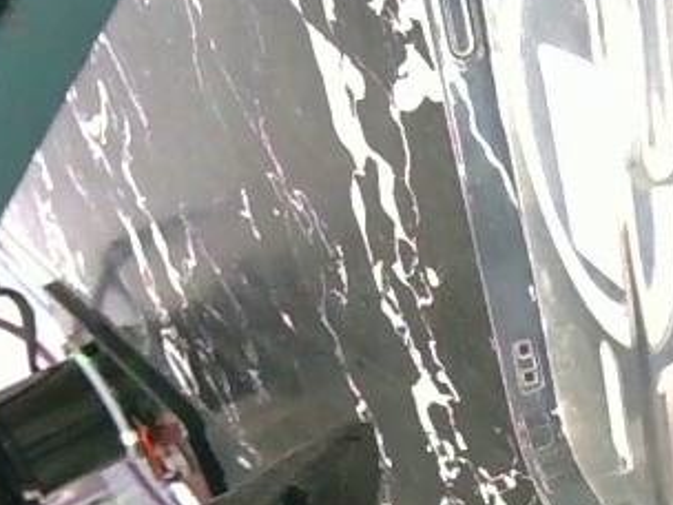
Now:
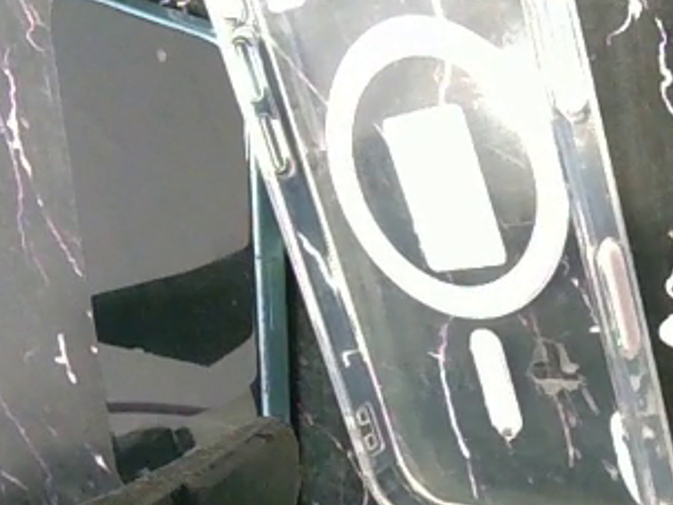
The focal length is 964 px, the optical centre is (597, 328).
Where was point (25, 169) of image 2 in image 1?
[195, 7]
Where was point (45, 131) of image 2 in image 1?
out of view
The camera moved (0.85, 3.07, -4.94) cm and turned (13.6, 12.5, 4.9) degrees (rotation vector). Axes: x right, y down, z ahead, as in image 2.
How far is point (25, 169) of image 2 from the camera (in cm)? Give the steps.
In image 1: (195, 7)
Lens distortion: small
Without the rotation = (195, 7) rotated by (-13.6, -12.5, -4.9) degrees = (-73, 270)
Shift in y = 270 - 169 = 101 px
Pixels from centre = 270 - 328 = -58 px
Depth = (focal length * move down - pixels from centre * move ahead) / shift = (964 * 3.07 - (-58) * (-4.94)) / 101 = (2959.48 - 286.52) / 101 = 2672.96 / 101 = 26.5 cm
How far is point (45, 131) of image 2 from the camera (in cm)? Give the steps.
In image 1: out of view, so can't triangulate
Depth ≈ 25.3 cm
